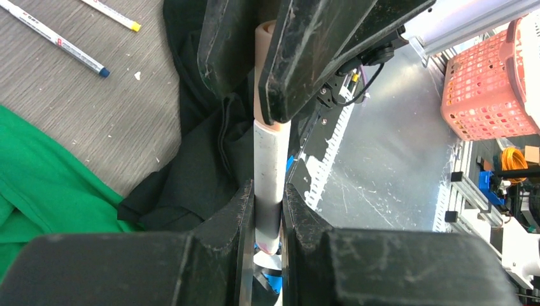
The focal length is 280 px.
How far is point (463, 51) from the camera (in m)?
0.84
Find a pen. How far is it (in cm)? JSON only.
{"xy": [19, 15], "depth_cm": 27.7}
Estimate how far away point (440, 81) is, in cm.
76.6
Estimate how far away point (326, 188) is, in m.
0.47
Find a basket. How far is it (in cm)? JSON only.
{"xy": [488, 111], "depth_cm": 63.9}
